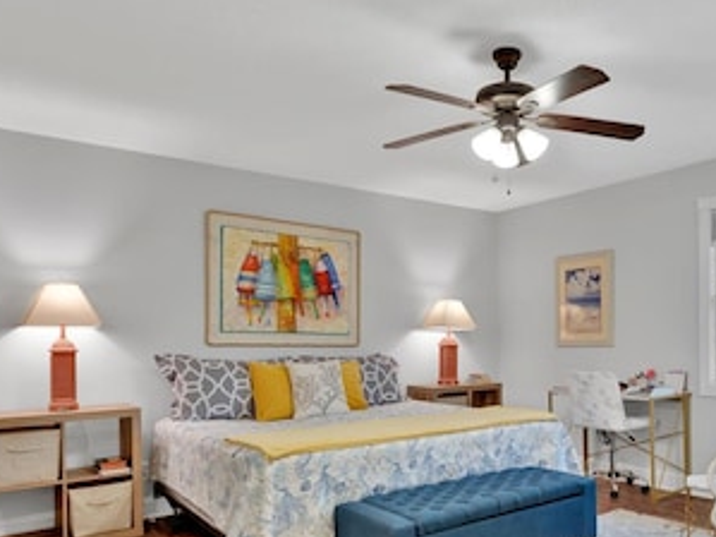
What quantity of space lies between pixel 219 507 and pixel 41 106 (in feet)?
7.93

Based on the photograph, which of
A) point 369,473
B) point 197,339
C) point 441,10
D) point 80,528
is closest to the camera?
point 441,10

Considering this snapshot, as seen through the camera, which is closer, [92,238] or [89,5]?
[89,5]

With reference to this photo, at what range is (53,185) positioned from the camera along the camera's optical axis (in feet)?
15.6

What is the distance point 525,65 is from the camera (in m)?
3.15

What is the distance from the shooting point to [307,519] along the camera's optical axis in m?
3.05

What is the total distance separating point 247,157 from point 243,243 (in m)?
0.65

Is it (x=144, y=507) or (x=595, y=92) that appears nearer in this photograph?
(x=595, y=92)

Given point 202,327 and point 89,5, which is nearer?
point 89,5

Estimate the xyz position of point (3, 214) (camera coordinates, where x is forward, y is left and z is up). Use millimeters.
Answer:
(4611, 2062, 288)

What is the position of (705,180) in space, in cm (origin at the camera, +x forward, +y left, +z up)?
(452, -256, 66)

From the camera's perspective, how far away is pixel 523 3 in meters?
2.62

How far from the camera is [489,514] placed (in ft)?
9.59

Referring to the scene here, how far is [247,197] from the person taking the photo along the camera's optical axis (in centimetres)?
536

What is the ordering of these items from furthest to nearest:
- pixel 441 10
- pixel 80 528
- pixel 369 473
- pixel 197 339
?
pixel 197 339 → pixel 80 528 → pixel 369 473 → pixel 441 10

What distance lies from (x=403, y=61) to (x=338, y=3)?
1.72 feet

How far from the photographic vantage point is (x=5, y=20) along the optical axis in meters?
3.17

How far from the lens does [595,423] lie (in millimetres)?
4287

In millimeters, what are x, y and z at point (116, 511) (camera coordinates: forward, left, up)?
(4227, 1400, -1480)

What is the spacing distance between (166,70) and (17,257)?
178cm

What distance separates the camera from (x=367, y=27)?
2.94 metres

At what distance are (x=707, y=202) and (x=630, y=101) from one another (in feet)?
4.84

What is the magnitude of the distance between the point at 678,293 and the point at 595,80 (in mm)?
2826
